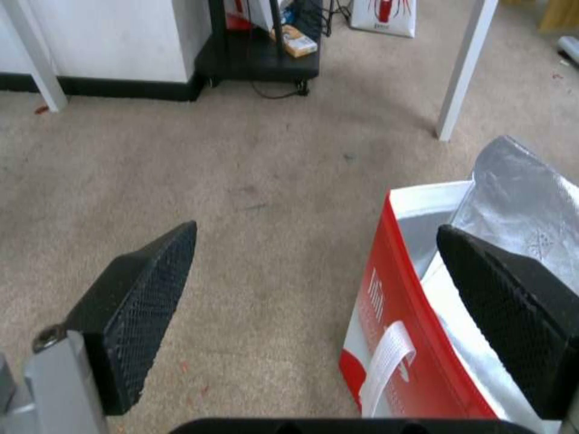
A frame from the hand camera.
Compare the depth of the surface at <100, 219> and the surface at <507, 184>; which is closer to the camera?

That's the surface at <507, 184>.

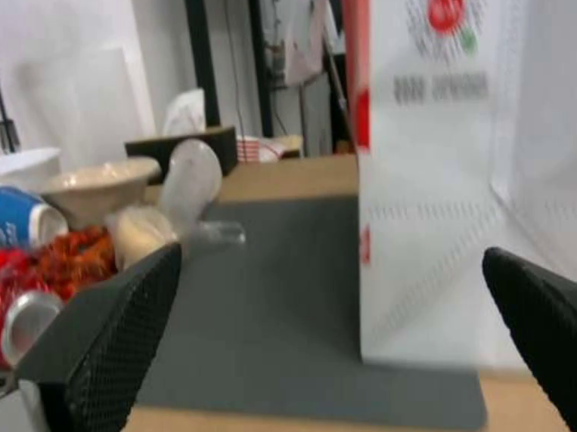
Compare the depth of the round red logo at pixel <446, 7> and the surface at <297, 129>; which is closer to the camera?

That's the round red logo at pixel <446, 7>.

